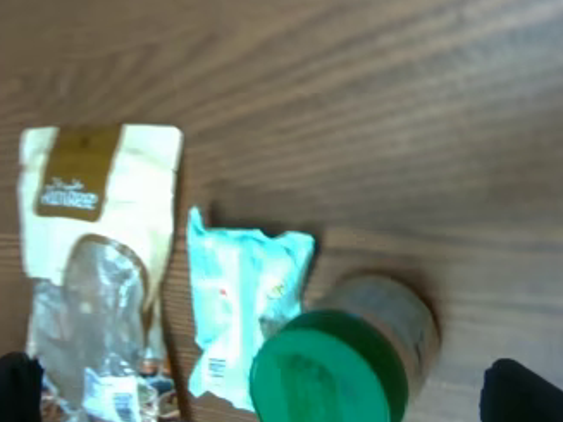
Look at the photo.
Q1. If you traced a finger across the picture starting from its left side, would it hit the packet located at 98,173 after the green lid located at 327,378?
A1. No

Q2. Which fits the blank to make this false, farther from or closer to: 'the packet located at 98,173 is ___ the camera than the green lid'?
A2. Closer to

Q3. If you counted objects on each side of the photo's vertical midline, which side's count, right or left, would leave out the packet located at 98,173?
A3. Right

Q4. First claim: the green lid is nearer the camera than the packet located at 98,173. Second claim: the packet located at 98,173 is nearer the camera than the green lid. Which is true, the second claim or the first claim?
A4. The first claim

